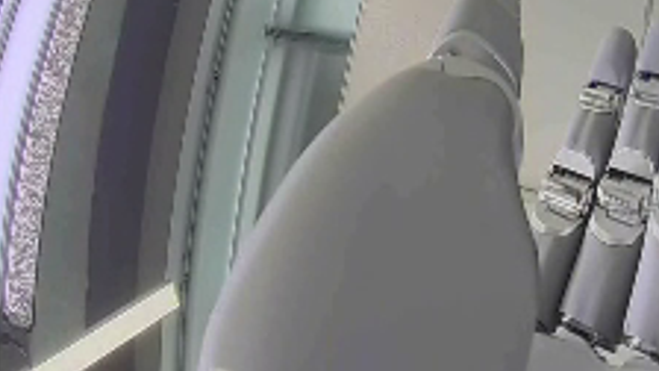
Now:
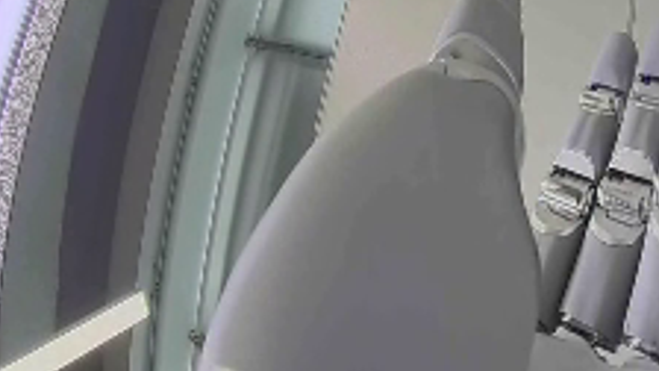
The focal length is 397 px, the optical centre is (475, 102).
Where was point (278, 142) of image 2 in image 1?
[300, 129]
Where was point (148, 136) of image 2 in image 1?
[172, 131]
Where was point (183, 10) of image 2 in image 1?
[202, 4]
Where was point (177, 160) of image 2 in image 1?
[202, 152]
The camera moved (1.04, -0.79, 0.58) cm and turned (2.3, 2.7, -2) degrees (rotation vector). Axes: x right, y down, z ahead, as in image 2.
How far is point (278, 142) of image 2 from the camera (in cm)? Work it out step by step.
Match in image 1: (300, 129)
Lens distortion: too large to triangulate
Depth: about 177.7 cm
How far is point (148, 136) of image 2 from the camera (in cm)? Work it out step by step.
Match in image 1: (172, 131)
Lens distortion: too large to triangulate
Depth: about 143.4 cm
